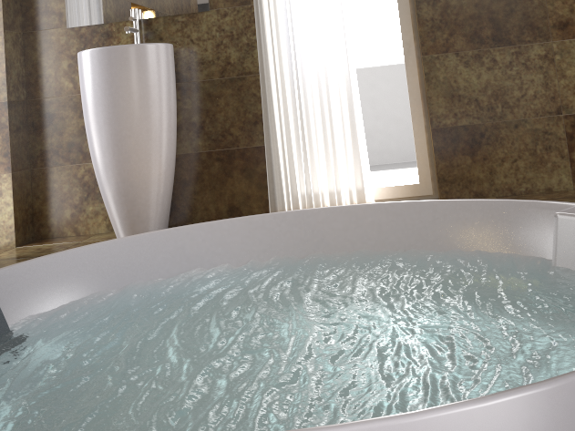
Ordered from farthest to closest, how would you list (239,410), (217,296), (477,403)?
(217,296) > (239,410) > (477,403)

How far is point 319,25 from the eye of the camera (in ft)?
12.6

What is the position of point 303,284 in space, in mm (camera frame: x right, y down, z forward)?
(44, 173, 2194)

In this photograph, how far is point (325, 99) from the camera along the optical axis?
3.94 m

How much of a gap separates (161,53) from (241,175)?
2.47 feet

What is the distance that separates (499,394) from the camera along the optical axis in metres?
0.98

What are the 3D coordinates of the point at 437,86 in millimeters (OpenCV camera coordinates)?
(741, -618, 3852)

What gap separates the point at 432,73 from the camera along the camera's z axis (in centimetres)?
384

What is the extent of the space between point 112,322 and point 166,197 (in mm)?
1855

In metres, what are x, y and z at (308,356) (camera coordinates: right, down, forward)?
(0.04, 0.26, 1.63)

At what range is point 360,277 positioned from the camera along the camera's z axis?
2.20 m

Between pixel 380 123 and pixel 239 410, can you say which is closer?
pixel 239 410

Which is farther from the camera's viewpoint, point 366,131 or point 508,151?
point 366,131

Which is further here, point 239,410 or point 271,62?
point 271,62

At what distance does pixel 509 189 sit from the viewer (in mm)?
3880

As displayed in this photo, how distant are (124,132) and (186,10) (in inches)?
29.6

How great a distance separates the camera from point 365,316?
1855 millimetres

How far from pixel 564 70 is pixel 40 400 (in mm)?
2993

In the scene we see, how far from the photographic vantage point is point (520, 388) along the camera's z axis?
3.25 ft

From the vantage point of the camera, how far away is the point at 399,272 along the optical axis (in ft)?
7.31

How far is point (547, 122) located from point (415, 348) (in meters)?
2.51

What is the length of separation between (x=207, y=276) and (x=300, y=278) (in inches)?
12.3

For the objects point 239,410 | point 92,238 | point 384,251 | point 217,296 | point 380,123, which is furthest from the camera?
point 380,123
